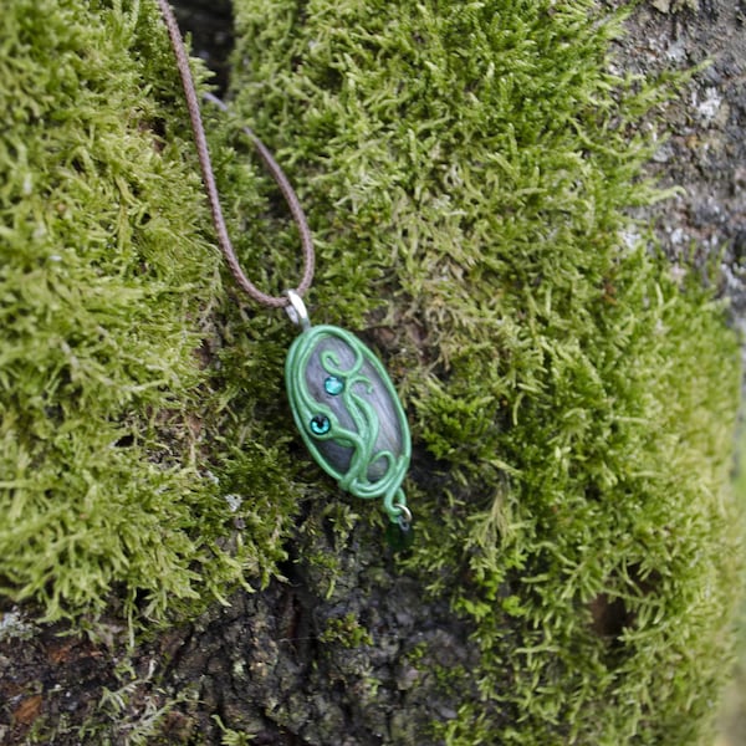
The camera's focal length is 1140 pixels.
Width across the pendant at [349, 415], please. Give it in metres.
About 0.021 metres, judging by the image.
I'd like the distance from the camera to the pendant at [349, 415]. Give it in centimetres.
Its depth is about 23.4 centimetres.
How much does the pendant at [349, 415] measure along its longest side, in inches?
It comes to about 2.2 inches.
